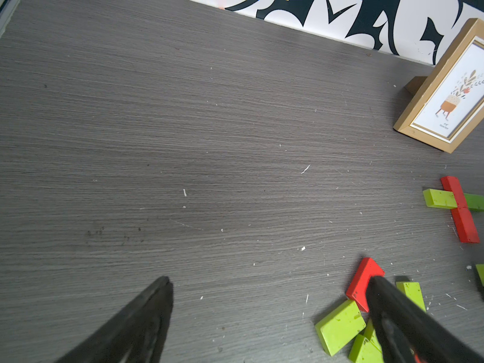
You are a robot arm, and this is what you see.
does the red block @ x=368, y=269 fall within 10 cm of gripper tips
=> No
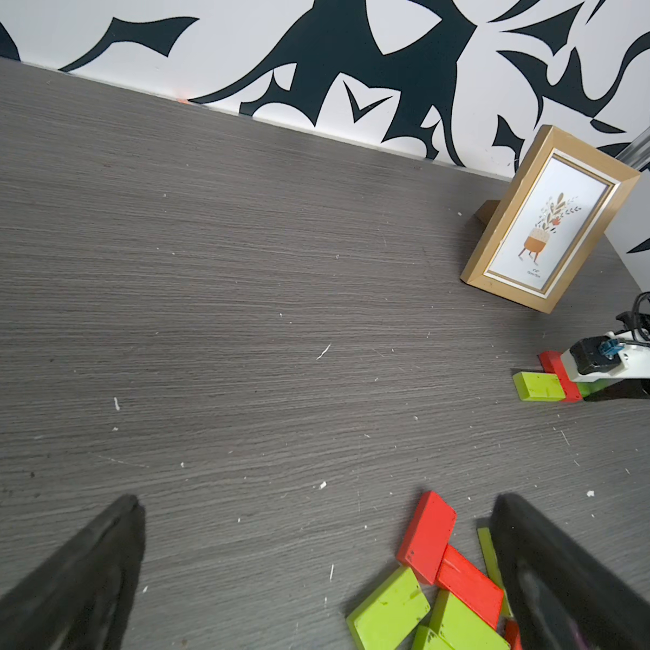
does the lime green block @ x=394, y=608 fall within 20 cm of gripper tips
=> No
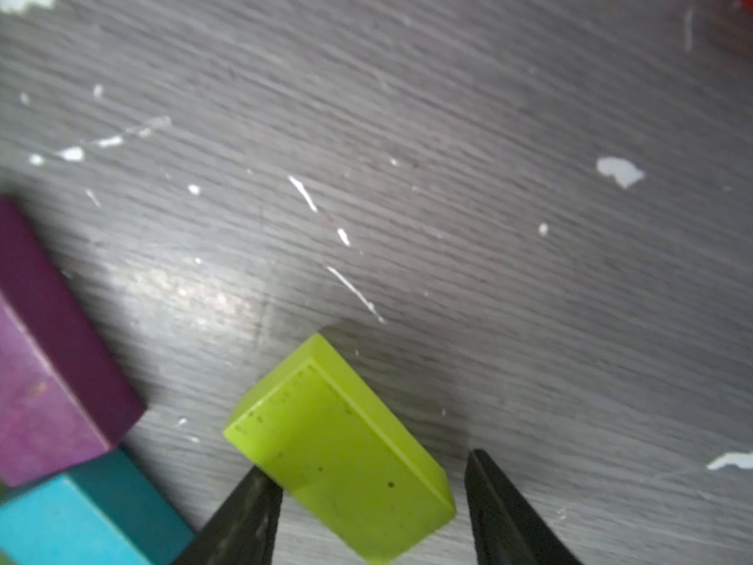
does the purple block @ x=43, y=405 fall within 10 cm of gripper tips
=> Yes
